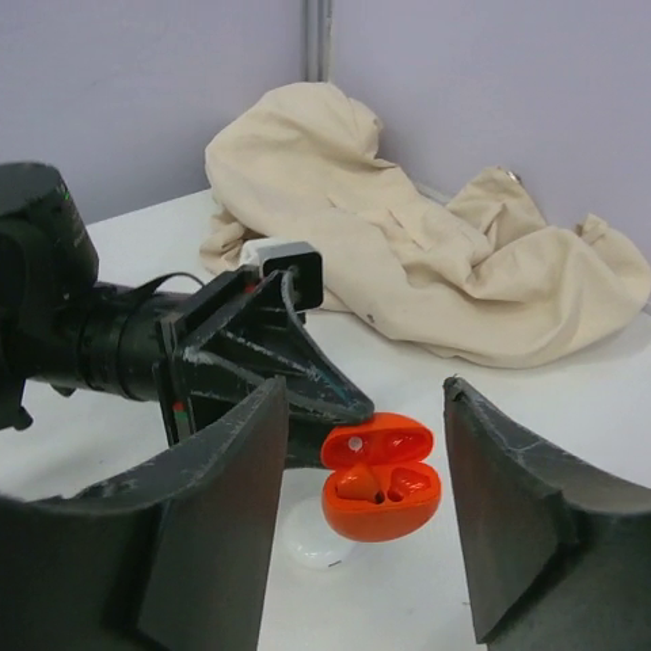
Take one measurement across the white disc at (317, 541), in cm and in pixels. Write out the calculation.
Actual span ~ 4.8 cm
Endpoints: (291, 507), (336, 565)
Span in the image = sqrt((336 - 291)**2 + (565 - 507)**2) = 73 px
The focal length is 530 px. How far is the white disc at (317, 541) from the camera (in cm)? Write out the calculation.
Depth = focal length * actual span / span in the image = 530 * 4.8 / 73 = 34.8 cm
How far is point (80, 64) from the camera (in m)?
0.599
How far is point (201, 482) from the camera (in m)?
0.077
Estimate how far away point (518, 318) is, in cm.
50.9
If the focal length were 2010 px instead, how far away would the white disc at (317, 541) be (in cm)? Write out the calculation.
Depth = focal length * actual span / span in the image = 2010 * 4.8 / 73 = 132.2 cm
